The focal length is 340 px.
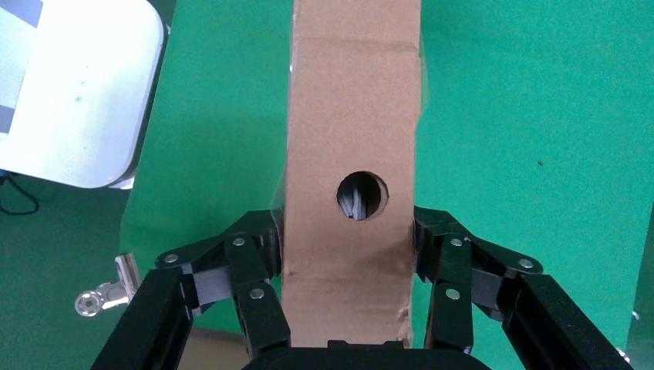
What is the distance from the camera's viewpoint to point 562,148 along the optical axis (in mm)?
408

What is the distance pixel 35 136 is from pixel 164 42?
0.669ft

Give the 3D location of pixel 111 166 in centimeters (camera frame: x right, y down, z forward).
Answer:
(-27.6, -2.8, 42.4)

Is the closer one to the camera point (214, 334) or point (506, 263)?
point (506, 263)

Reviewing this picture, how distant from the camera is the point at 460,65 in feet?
1.352

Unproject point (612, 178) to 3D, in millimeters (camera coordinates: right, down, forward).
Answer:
(346, -13, 406)

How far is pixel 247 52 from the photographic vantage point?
0.402 metres

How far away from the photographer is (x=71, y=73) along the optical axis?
0.428 m

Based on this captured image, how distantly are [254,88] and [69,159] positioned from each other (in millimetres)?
258

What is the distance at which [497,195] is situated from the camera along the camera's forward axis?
407 mm

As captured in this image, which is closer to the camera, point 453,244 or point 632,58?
point 453,244

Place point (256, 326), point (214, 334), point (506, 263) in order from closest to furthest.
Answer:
point (256, 326) → point (506, 263) → point (214, 334)

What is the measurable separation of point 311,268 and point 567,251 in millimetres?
405

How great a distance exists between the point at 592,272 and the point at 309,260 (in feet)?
1.414

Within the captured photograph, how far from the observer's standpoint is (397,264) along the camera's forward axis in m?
0.134

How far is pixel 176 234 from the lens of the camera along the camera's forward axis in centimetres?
39.1

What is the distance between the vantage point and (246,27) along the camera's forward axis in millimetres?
403

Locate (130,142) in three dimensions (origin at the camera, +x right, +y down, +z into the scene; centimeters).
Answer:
(-25.2, -5.8, 42.4)

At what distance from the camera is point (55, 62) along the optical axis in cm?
42.9

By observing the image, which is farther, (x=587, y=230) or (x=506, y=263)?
(x=587, y=230)

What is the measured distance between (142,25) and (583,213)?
1.966 ft

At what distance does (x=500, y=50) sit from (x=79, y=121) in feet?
1.762

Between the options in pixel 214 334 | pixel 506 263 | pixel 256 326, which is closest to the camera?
pixel 256 326
